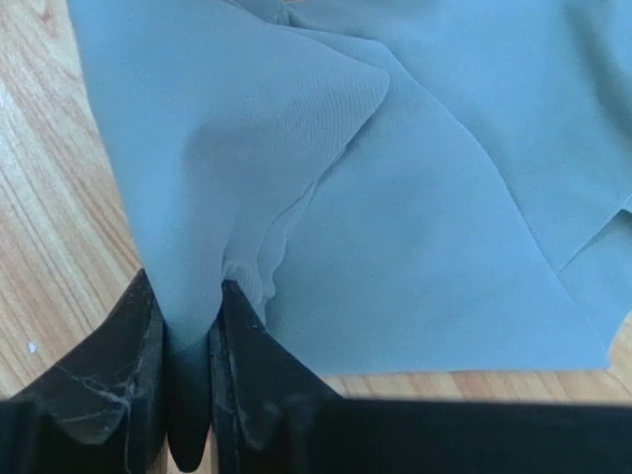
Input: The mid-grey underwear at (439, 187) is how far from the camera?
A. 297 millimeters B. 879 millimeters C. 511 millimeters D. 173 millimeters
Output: D
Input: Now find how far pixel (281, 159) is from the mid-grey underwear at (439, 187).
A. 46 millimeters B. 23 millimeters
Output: A
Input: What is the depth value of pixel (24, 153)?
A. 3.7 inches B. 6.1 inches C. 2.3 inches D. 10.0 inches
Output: B
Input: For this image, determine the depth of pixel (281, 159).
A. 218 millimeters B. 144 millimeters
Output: B
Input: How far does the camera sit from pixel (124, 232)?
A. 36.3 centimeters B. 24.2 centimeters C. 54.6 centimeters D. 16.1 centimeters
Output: D
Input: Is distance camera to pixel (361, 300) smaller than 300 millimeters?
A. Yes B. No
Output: A
